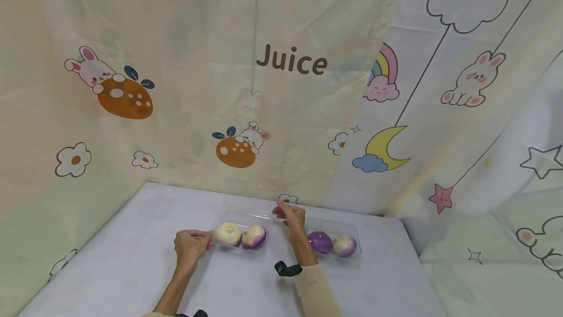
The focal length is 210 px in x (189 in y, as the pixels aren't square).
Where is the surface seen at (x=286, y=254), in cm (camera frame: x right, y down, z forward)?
(1.3, 32.5, 63.6)

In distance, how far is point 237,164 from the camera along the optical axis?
71.0 cm

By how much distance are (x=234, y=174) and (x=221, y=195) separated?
113 millimetres

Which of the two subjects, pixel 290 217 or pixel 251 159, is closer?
pixel 290 217

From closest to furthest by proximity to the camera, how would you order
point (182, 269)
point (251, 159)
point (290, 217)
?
point (182, 269), point (290, 217), point (251, 159)

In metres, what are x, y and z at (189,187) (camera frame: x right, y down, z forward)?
(-0.352, 0.122, 0.795)

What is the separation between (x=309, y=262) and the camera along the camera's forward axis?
50.2cm

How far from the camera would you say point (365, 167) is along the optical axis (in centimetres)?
68.5

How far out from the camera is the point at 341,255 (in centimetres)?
62.3

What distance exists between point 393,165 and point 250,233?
50.1cm

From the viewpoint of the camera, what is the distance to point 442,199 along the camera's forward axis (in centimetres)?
66.5

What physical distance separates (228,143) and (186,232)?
0.303 metres

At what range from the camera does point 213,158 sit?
0.703 metres

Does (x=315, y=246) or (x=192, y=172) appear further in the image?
(x=192, y=172)

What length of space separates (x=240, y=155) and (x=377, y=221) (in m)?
0.573

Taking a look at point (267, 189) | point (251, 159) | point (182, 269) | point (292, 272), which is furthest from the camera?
point (267, 189)

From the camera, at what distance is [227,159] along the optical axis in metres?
0.702

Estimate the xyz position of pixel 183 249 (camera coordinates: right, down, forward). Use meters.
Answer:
(-0.236, 0.245, 0.500)

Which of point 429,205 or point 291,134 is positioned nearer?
point 291,134

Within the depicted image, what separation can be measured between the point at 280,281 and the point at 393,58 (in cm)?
68.2

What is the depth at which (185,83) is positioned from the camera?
548 mm

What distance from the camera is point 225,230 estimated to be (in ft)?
2.002

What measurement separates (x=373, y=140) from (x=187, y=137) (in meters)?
0.570
